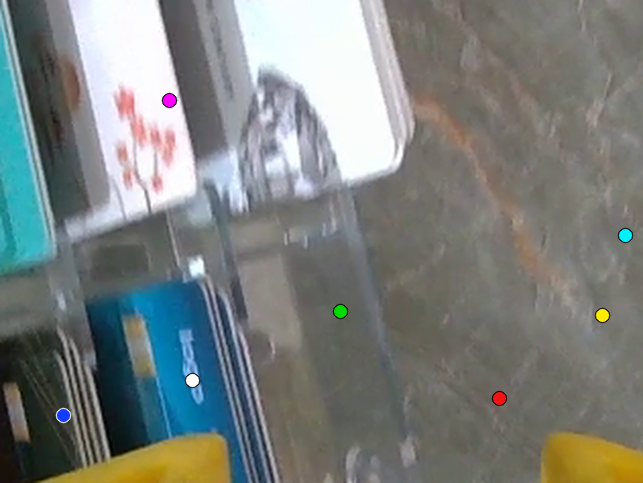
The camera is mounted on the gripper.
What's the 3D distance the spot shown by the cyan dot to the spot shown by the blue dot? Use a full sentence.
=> The vector from the spot shown by the cyan dot to the spot shown by the blue dot has a length of 18.7 cm.
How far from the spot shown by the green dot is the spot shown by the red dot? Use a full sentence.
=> The distance from the spot shown by the red dot to the spot shown by the green dot is 5.8 cm.
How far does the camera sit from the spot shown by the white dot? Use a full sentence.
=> Looking through the camera, the spot shown by the white dot is about 13.9 cm away.
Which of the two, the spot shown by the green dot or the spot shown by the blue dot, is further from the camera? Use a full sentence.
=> Between the spot shown by the green dot and the spot shown by the blue dot, the more distant from the lens is the spot shown by the green dot.
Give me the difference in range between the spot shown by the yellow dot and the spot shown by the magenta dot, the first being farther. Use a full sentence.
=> The depth offset of the spot shown by the yellow dot relative to the spot shown by the magenta dot is 12.1 cm.
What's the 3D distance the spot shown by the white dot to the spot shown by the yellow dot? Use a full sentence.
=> The straight-line distance between the spot shown by the white dot and the spot shown by the yellow dot is 16.3 cm.
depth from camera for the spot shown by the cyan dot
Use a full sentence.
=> The camera's distance to the spot shown by the cyan dot comes out to 26.0 cm.
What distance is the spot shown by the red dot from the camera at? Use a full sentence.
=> From the lens, the spot shown by the red dot is about 24.5 cm away.
